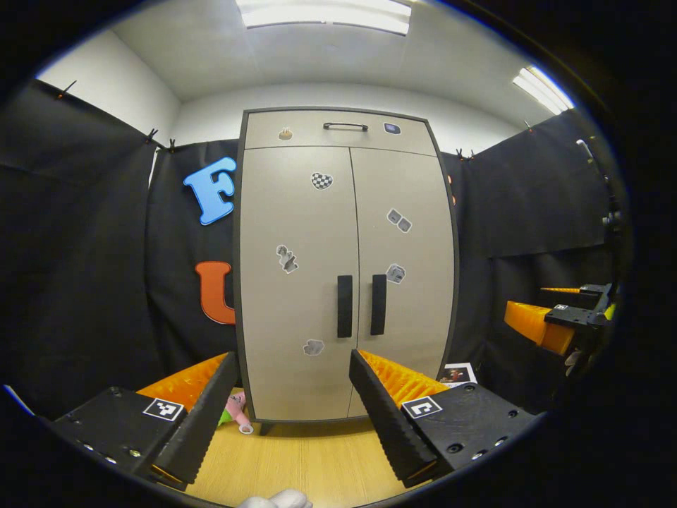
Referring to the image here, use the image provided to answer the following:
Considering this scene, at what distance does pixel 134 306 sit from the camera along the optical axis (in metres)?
0.62

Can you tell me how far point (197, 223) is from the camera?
85.0cm

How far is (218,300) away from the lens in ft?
2.76

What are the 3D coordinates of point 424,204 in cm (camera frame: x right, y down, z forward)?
(21.4, -13.5, 51.2)

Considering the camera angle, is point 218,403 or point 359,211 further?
point 359,211

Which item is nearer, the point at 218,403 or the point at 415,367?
the point at 218,403

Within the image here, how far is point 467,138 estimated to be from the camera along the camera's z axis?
1.52 meters

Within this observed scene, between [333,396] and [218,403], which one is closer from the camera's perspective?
[218,403]

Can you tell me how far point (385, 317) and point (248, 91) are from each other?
2.07m

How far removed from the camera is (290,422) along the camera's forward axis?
1.448 feet

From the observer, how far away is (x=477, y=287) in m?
1.08

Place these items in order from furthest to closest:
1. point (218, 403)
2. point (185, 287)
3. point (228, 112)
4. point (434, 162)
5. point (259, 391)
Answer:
point (228, 112) > point (185, 287) > point (434, 162) > point (259, 391) > point (218, 403)

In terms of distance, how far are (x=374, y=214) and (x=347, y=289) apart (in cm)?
19.7

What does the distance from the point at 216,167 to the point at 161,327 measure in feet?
2.99

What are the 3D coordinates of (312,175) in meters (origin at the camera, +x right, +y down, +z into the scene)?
(-0.054, -0.202, 0.480)

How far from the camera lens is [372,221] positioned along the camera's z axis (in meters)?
0.50

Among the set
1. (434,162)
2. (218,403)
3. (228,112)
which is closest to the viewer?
(218,403)

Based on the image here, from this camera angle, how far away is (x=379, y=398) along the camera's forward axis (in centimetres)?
9.1

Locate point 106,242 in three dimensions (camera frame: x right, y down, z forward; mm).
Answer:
(-853, -58, 502)

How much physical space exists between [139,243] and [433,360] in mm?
1166

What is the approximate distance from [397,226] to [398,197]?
8.0 centimetres

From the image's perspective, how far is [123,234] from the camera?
1.943ft

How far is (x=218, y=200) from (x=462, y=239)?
123.9 centimetres
